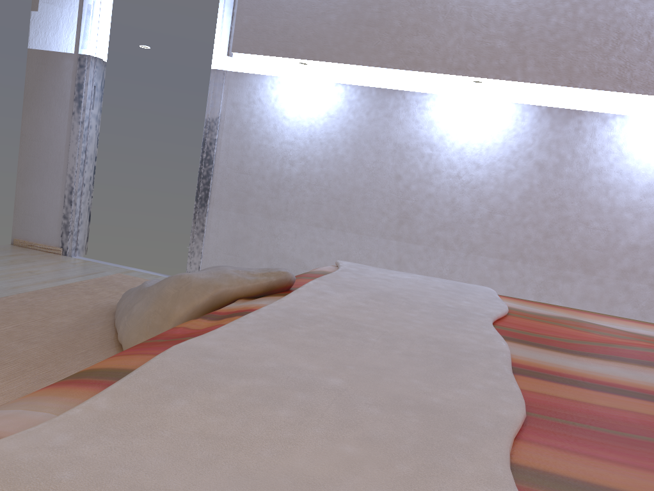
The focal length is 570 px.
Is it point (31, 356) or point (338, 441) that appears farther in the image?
point (31, 356)

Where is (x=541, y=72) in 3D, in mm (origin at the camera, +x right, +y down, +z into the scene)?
(1037, -838, 2742)

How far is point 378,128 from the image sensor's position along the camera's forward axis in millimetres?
3185

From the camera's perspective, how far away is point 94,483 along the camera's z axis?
455 mm

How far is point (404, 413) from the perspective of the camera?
0.69 m

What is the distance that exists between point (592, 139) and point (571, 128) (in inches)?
4.7

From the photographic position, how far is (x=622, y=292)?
115 inches

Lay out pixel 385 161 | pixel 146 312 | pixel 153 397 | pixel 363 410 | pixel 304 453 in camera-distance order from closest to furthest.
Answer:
pixel 304 453, pixel 153 397, pixel 363 410, pixel 146 312, pixel 385 161

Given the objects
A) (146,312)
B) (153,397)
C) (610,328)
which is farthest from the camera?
(610,328)

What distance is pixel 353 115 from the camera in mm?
3214

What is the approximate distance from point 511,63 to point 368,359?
2.33 metres

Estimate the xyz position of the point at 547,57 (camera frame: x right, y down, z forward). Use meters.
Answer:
(1.06, -0.90, 2.73)

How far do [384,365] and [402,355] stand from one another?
0.08m

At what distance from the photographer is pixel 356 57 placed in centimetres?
296

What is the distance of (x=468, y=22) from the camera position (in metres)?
2.81

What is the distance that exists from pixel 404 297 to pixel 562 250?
1.90 m

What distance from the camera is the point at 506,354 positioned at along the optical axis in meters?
1.03

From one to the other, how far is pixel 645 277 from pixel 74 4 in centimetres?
372

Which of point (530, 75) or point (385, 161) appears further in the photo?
point (385, 161)

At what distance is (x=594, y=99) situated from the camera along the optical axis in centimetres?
289

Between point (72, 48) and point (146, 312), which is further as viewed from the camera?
point (72, 48)

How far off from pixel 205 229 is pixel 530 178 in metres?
1.91

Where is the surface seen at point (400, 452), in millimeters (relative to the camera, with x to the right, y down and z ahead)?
(76, 214, 587)
